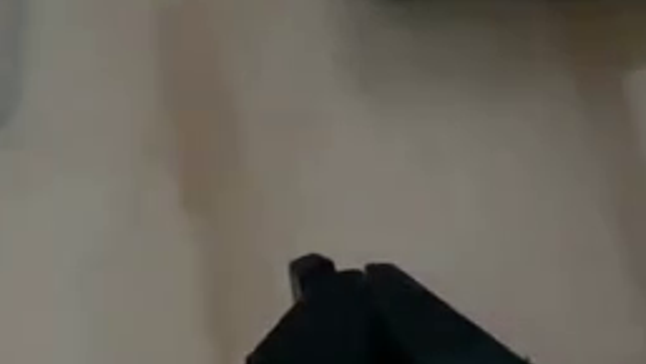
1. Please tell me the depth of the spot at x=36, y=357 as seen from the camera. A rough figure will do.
26 cm
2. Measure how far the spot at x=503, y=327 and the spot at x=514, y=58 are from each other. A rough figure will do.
8 cm
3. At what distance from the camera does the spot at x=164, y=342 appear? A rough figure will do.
26 cm
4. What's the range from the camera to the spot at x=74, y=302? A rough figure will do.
27 cm
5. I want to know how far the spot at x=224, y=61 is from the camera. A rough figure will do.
27 cm
